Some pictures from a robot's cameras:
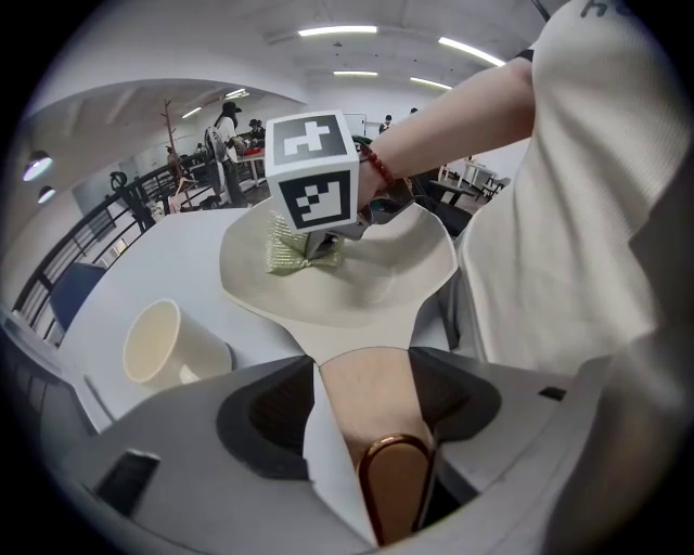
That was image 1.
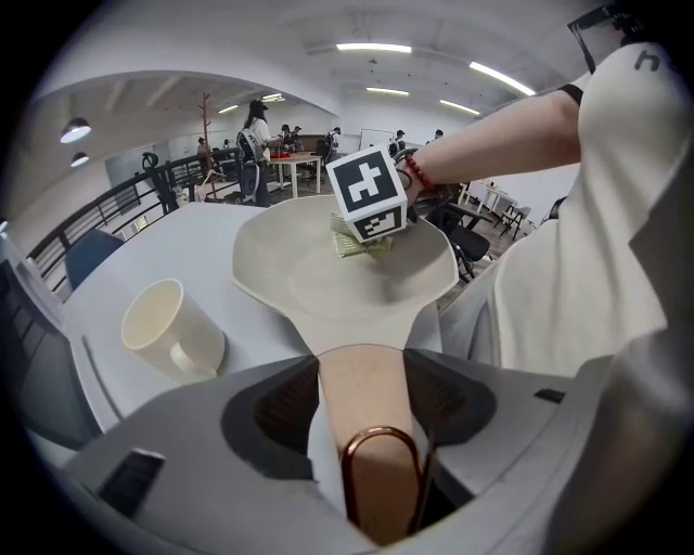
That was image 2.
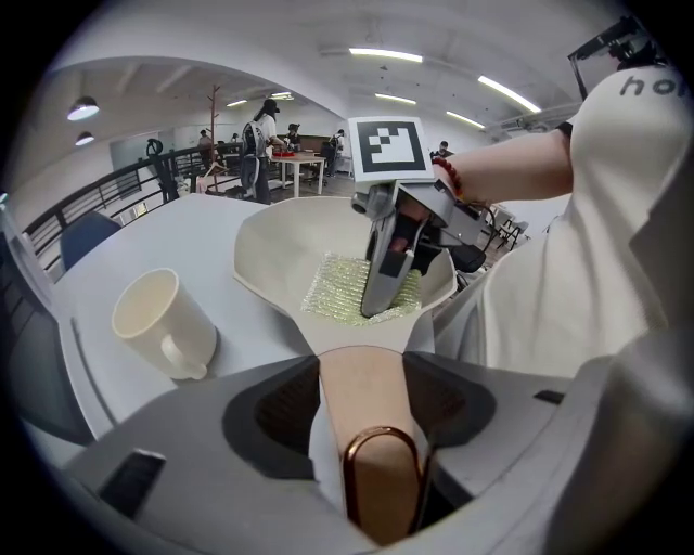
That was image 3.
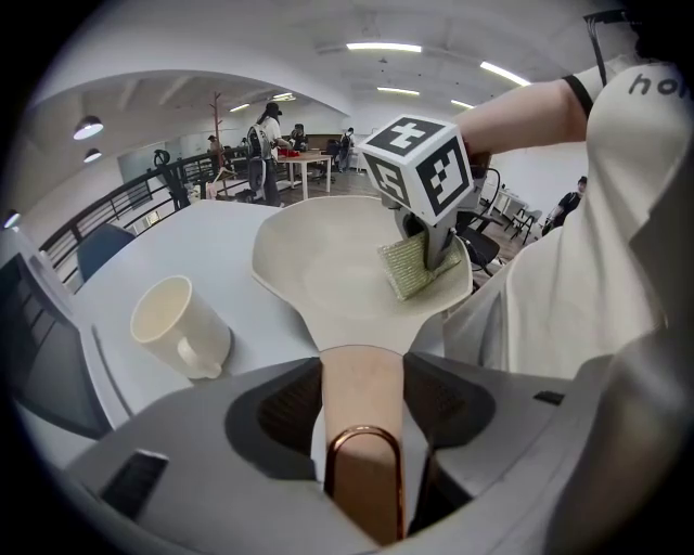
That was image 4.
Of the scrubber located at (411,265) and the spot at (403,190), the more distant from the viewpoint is the scrubber located at (411,265).
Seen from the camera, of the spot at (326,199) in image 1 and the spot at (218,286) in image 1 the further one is the spot at (218,286) in image 1.
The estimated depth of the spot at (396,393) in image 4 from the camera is 9.3 cm.
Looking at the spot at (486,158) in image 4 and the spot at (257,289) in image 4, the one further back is the spot at (257,289) in image 4.
